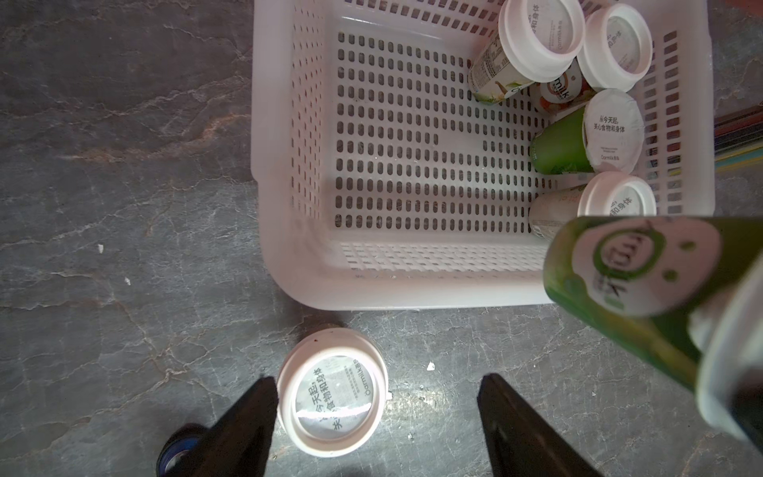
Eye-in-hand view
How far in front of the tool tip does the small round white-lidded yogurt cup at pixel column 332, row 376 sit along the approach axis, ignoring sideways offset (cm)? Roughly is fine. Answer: 6
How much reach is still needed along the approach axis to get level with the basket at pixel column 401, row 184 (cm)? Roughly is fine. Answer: 19
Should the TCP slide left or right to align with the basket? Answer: right
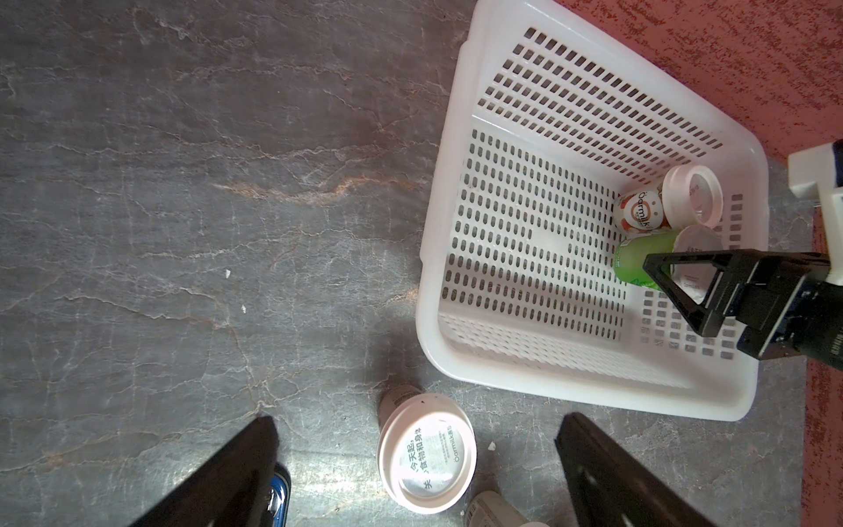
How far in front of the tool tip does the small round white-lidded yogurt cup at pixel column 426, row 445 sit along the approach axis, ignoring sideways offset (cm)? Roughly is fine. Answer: 7
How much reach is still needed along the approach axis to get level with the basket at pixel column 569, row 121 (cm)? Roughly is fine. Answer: 27
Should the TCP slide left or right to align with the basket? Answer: right
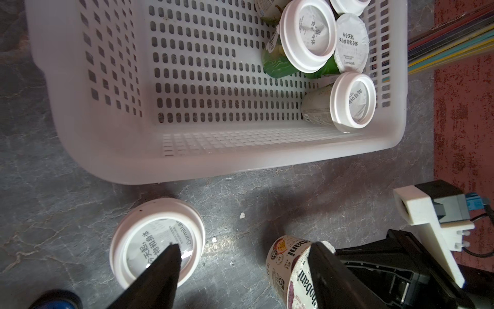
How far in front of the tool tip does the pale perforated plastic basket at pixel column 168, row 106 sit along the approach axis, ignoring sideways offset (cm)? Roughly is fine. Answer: 14
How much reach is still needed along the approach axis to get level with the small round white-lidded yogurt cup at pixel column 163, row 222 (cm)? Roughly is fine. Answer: 4
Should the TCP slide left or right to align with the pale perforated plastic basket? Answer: left
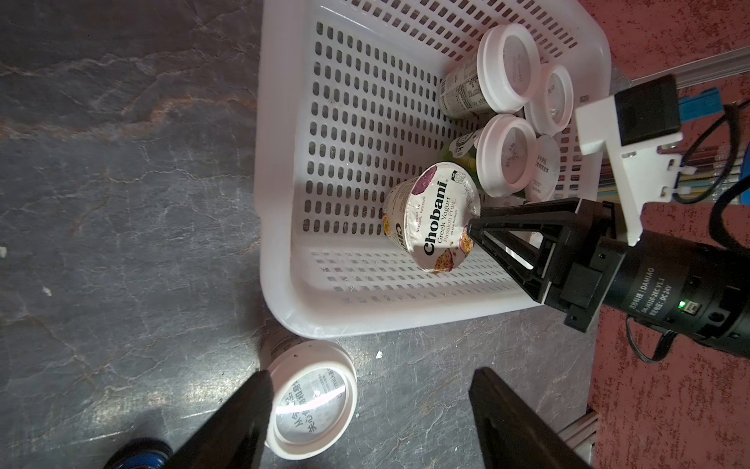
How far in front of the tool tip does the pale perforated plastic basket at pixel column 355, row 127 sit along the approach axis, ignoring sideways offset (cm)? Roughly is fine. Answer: 20
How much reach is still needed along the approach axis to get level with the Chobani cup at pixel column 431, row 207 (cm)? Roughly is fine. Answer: 15
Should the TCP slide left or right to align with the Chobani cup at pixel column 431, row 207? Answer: right
